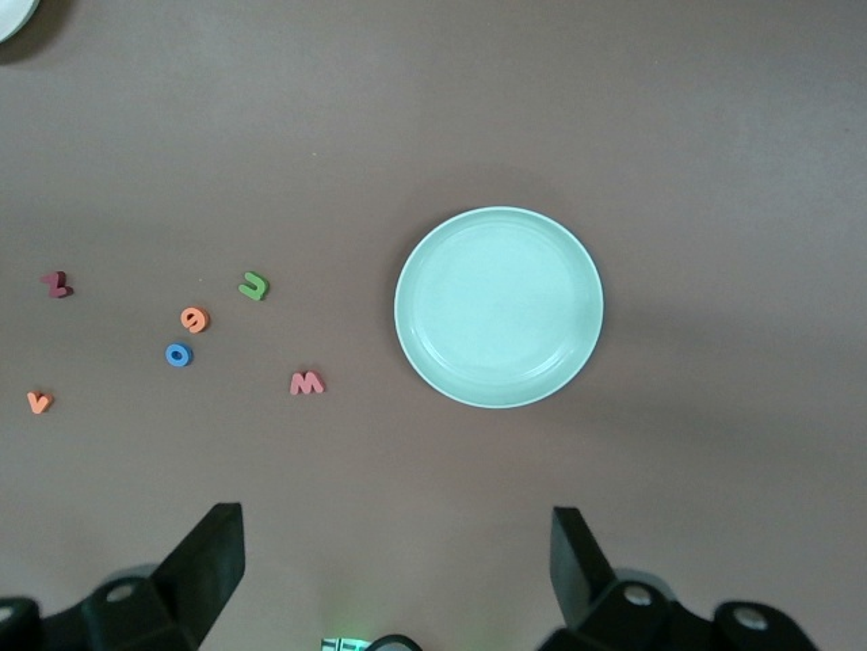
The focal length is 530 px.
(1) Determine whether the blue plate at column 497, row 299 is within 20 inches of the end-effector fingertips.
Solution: Yes
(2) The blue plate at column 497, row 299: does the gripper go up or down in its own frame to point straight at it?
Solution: Up
